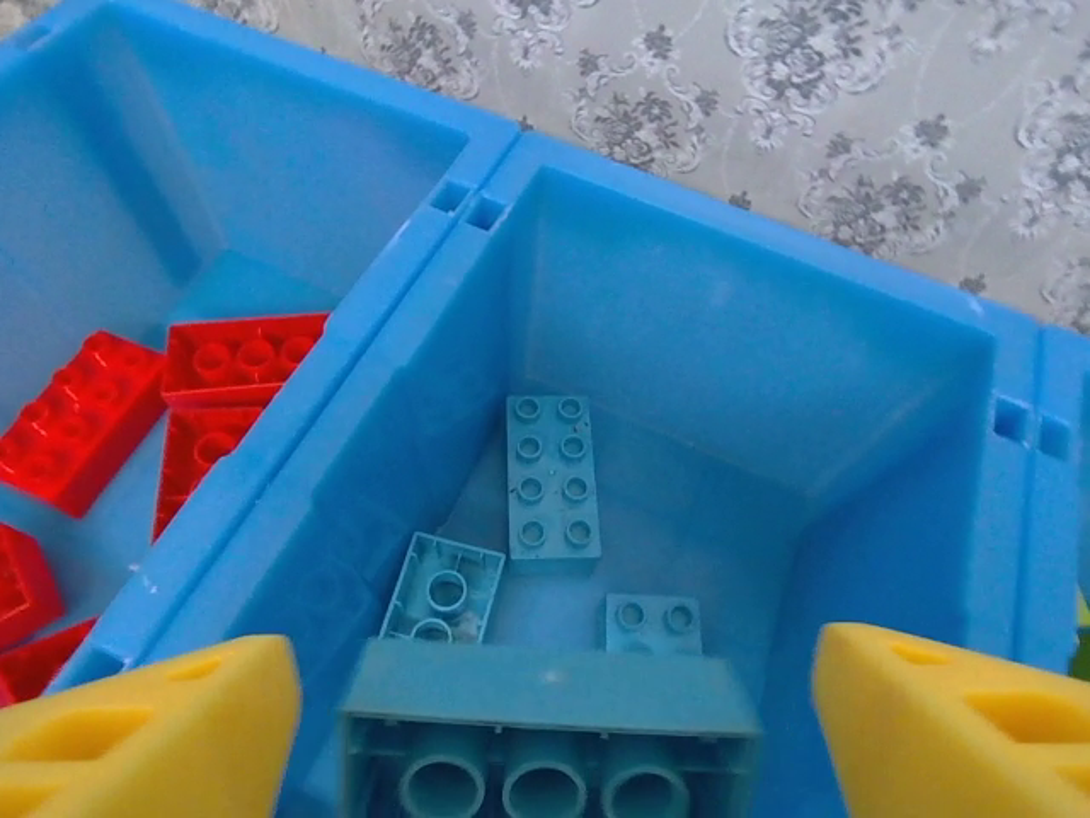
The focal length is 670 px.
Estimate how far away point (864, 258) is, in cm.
18.2
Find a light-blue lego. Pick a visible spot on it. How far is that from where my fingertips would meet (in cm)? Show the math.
Where the fingertips would meet: pixel (554, 661), depth ≈ 9.3 cm
Light-blue lego: pixel (554, 537), depth ≈ 22.9 cm
Ahead = object depth - fingertip depth = 22.9 - 9.3 = 13.6 cm
Right of the fingertips ≈ 0.1 cm
Down from the fingertips ≈ 0.9 cm
Distance = sqrt(ahead^2 + right^2 + down^2) = sqrt(13.6^2 + 0.1^2 + 0.9^2) = 13.6 cm
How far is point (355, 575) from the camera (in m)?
0.178
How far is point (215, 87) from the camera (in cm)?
22.0
